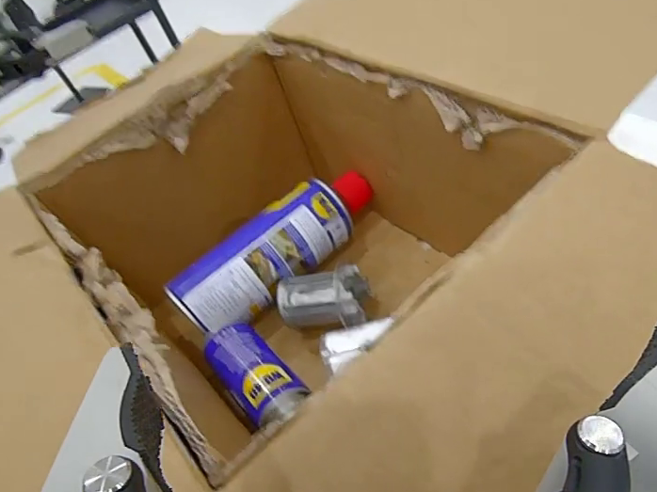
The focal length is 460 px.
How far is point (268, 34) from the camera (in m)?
0.375
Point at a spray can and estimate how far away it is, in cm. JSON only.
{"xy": [301, 229], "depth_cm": 38.5}
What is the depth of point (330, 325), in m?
0.382
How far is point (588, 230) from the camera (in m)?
0.192
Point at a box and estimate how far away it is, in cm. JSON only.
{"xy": [527, 256], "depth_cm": 19.3}
